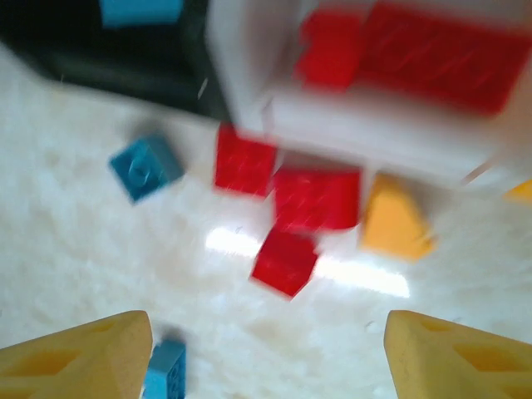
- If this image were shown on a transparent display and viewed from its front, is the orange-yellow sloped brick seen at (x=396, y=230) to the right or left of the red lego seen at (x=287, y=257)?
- right
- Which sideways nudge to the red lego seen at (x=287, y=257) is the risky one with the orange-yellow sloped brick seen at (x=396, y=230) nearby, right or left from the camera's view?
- right
